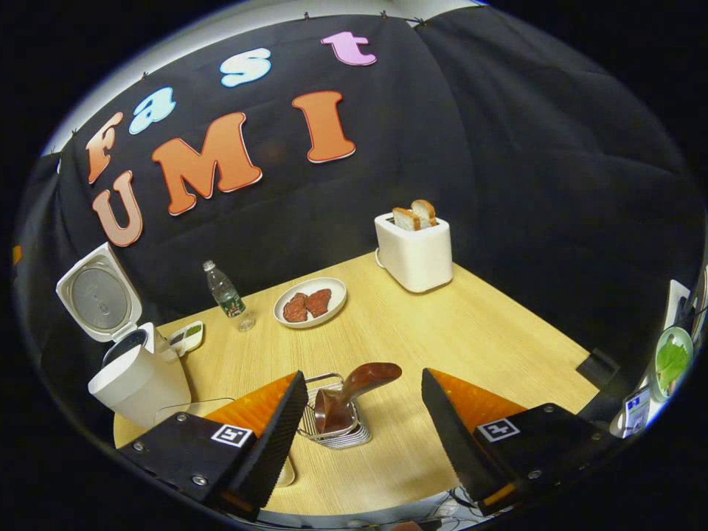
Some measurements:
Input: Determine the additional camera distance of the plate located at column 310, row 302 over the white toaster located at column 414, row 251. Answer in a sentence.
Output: The camera's distance to the plate located at column 310, row 302 is greater than its distance to the white toaster located at column 414, row 251 by 0.130 m.
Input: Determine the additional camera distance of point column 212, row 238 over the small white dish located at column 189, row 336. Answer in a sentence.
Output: The camera's distance to point column 212, row 238 is greater than its distance to the small white dish located at column 189, row 336 by 0.151 m.
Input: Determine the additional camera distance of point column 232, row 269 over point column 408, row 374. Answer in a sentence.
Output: The camera's distance to point column 232, row 269 is greater than its distance to point column 408, row 374 by 0.461 m.
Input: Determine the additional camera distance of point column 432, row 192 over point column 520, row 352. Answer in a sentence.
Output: The camera's distance to point column 432, row 192 is greater than its distance to point column 520, row 352 by 0.553 m.
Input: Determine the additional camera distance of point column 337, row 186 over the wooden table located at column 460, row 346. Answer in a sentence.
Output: The camera's distance to point column 337, row 186 is greater than its distance to the wooden table located at column 460, row 346 by 0.420 m.
